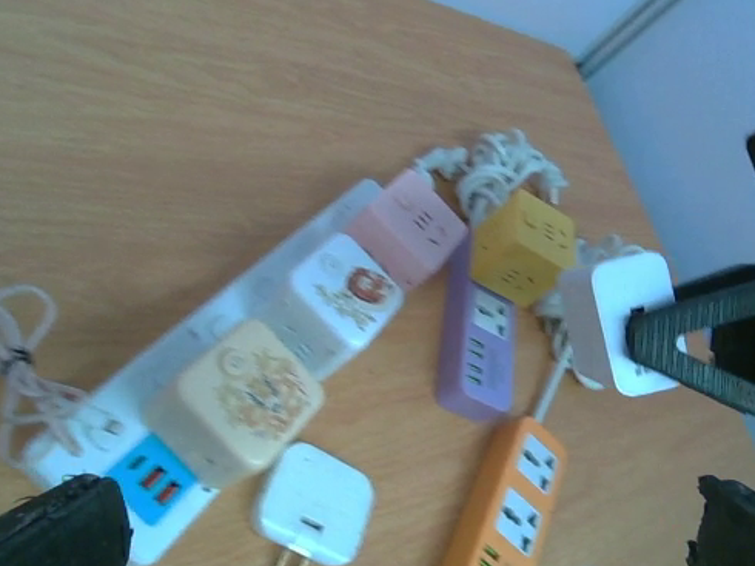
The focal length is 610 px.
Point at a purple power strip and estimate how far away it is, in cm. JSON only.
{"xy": [479, 318], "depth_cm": 46.9}
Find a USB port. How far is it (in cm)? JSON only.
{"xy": [148, 483], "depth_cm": 28.6}
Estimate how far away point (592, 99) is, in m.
0.845
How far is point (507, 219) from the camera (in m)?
0.462
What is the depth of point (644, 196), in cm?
83.9
